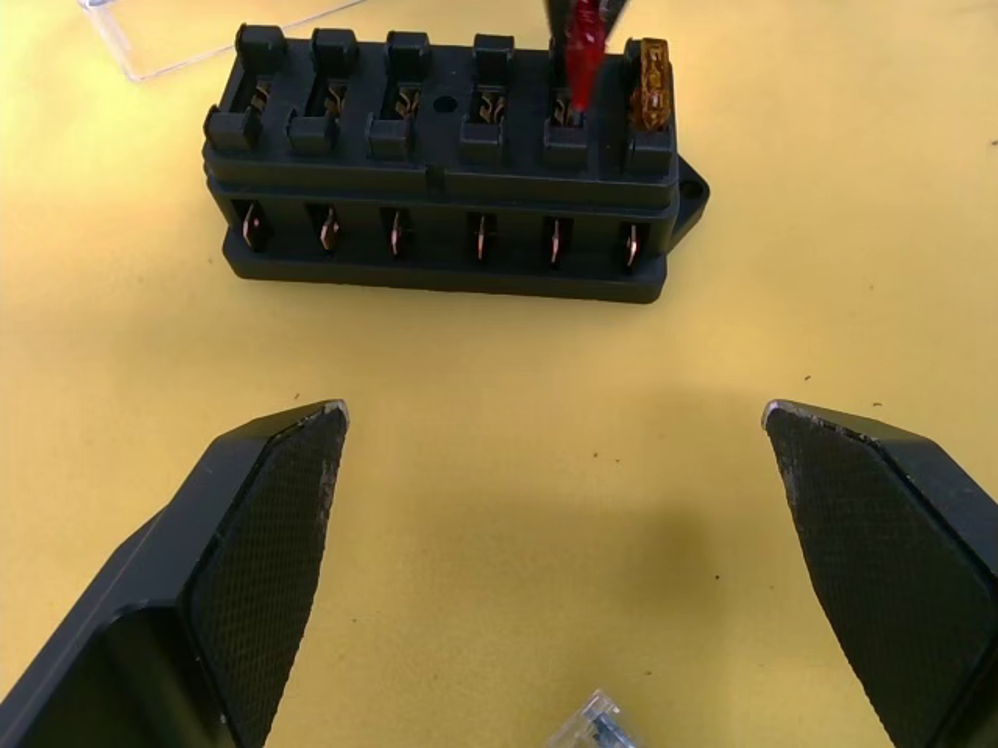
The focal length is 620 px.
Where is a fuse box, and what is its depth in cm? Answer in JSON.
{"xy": [452, 173], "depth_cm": 10.7}
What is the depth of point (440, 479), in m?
0.111
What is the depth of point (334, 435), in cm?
9.3
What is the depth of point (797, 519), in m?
0.089
